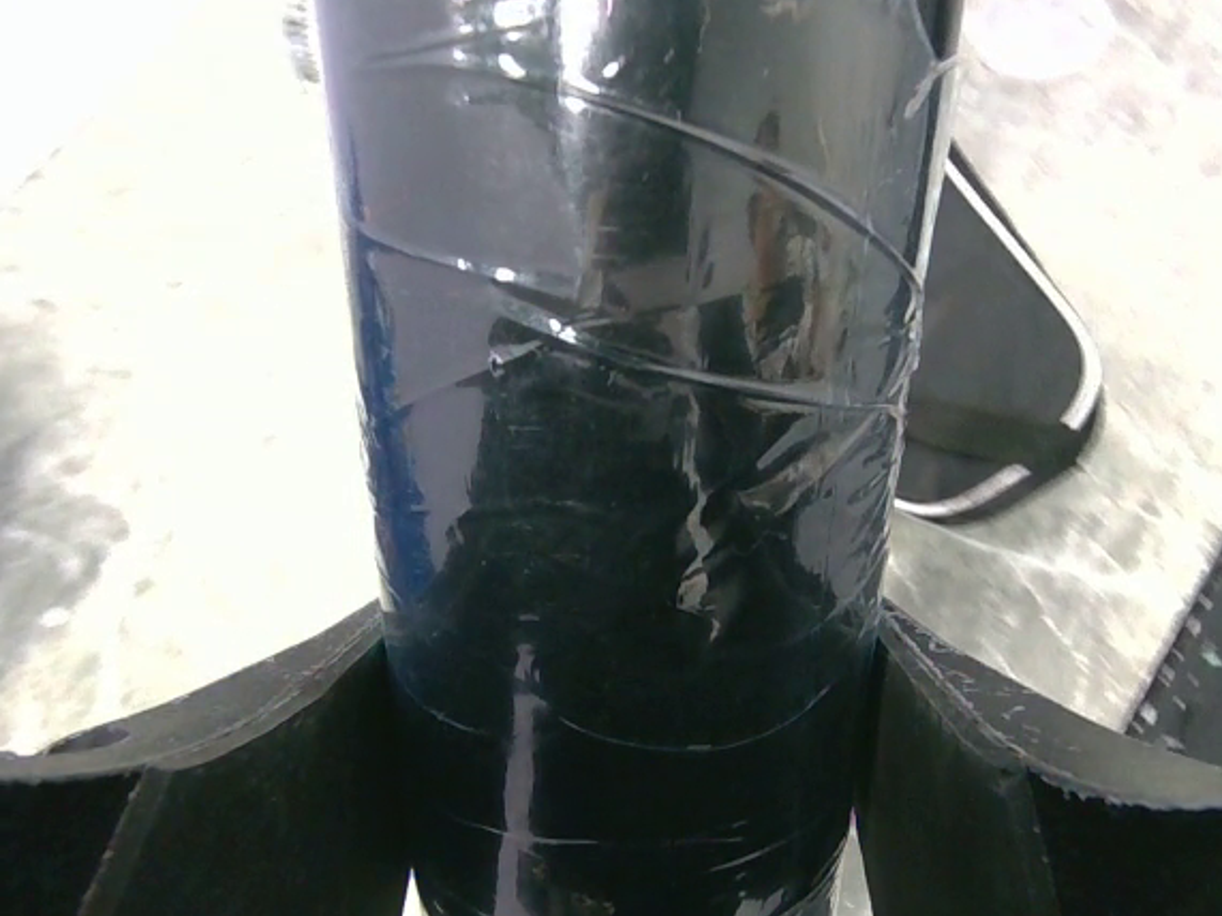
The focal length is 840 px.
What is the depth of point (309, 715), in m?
0.085
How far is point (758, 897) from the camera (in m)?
0.102
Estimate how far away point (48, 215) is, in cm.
52.7
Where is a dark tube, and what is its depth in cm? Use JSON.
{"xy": [634, 200], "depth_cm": 7.2}
